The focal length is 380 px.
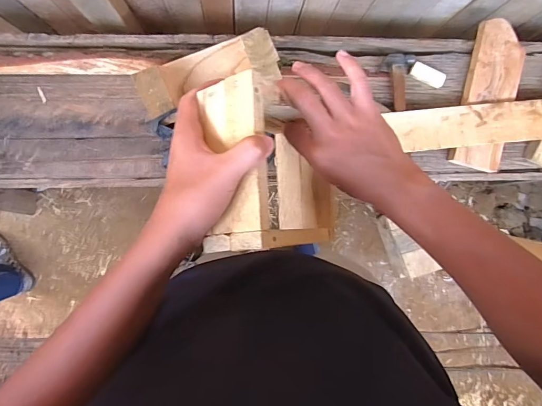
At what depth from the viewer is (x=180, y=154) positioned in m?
0.328

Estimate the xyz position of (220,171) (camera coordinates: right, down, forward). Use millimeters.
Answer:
(-39, -25, 298)

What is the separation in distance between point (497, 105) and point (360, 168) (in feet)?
2.290

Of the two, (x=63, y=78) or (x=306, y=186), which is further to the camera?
(x=63, y=78)

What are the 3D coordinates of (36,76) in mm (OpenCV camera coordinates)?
(-504, -273, 823)

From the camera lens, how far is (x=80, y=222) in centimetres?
150.4

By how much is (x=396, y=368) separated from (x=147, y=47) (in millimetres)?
807

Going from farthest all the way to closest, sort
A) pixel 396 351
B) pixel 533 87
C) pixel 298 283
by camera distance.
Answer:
pixel 533 87, pixel 298 283, pixel 396 351

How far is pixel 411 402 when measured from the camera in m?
0.325

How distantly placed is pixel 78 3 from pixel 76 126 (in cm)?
27.3

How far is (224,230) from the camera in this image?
0.333 meters

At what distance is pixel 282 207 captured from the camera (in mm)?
457

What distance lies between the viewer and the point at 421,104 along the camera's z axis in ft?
2.972

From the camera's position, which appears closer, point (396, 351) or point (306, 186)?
point (396, 351)

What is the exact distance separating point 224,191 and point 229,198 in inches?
0.44

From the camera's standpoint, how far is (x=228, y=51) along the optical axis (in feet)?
2.673

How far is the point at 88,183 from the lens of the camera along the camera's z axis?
0.866 metres

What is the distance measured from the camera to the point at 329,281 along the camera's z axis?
1.347 feet

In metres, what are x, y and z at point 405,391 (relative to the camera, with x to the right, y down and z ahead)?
(0.116, 0.163, 0.331)

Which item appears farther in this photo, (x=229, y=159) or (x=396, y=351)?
(x=396, y=351)

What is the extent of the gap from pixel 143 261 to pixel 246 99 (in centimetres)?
15.9

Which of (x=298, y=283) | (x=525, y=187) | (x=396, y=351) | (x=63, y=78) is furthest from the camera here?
(x=525, y=187)

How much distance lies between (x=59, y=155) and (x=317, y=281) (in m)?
0.703
